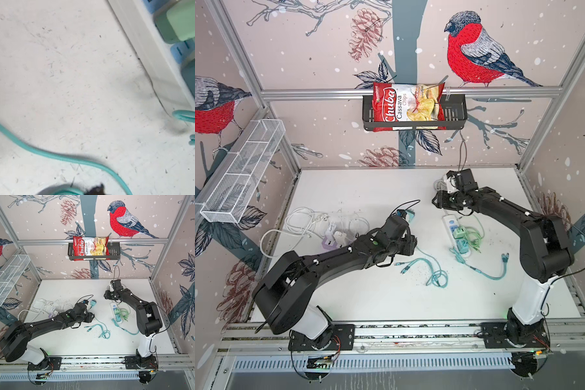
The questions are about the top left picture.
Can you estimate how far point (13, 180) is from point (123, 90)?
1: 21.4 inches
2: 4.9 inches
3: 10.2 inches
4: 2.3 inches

2

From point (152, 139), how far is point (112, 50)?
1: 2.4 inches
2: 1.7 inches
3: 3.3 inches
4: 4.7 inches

3

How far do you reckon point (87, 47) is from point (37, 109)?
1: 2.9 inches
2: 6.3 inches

1

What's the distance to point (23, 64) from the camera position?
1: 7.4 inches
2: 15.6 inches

1

